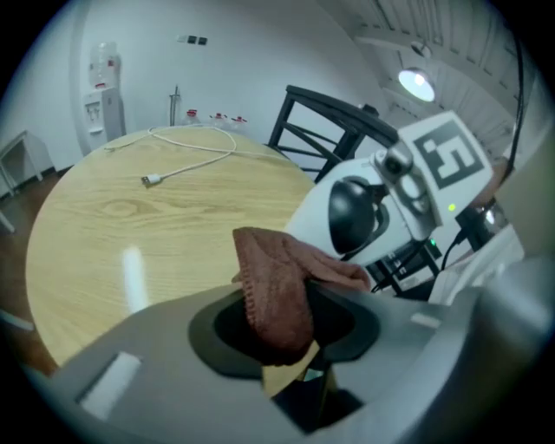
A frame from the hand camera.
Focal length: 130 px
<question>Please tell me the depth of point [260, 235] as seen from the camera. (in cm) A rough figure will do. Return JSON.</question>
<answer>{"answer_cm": 11}</answer>
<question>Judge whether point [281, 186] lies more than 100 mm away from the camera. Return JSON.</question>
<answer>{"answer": true}</answer>
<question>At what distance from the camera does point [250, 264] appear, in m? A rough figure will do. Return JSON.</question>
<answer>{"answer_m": 0.09}</answer>
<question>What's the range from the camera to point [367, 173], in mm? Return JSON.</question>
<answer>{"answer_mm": 121}</answer>
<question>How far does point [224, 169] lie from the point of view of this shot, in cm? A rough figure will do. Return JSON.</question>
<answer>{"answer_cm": 22}</answer>
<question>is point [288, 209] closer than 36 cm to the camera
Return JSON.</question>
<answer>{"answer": true}</answer>
